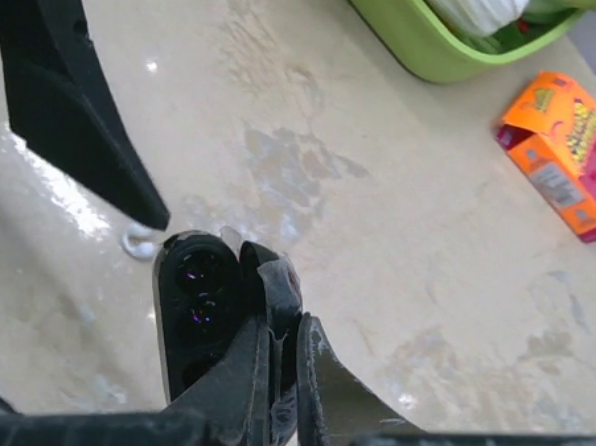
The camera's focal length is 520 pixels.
1. Which one is less deep in the scene, pixel (171, 0) or pixel (98, 409)?
Going with pixel (98, 409).
2. Looking at this photo, what's the depth of pixel (60, 215)?
Pixel (60, 215) sits about 369 mm away.
3. Of pixel (402, 177) and pixel (111, 302), which is a longer way from the camera?
Pixel (402, 177) is farther.
